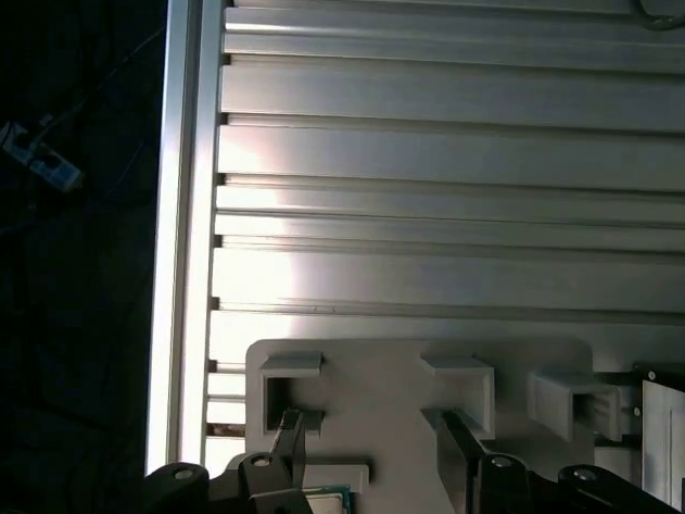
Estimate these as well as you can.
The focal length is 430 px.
### What is the distance between the point at (x=604, y=361) and the grey holder block at (x=385, y=371), measured point to point in mm? Number only.
142

### Please compute the straight-line distance between the cpu at (x=320, y=500) and the point at (x=530, y=182). I need it in mm. Number only.
236

### From where this photo was taken, how far away is the grey holder block at (x=385, y=371) in mm? Number only.
265

### More than 400mm between the camera and the cpu at (x=320, y=500)? Yes or no?
no

### How far does the camera sit from the point at (x=530, y=182) in mm? Number only.
279

### Work out how far the point at (x=56, y=309) is from the camera's viewpoint. I need it in mm. Number only.
1078

### depth of the point at (x=379, y=321)
I need it in mm. Number only.
272

### Tell me how far into the scene the point at (x=604, y=361) sits, measured from the camera. I need it in mm. Number only.
273

